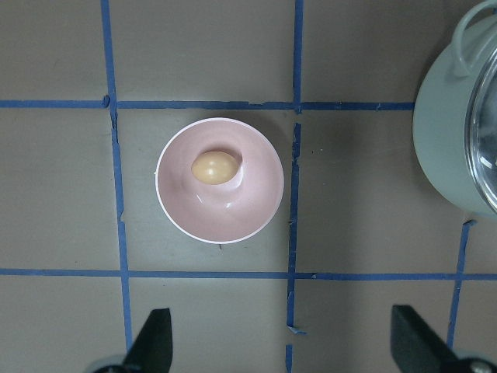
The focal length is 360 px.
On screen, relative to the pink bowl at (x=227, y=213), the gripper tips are lower.
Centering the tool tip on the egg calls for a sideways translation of 59 mm to the left.
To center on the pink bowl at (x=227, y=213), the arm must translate left.
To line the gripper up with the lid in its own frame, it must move 106 mm up.
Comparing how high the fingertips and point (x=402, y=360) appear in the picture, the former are higher.
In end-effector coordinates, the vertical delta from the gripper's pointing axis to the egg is 50 mm up.
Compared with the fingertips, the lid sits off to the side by 210 mm to the right.
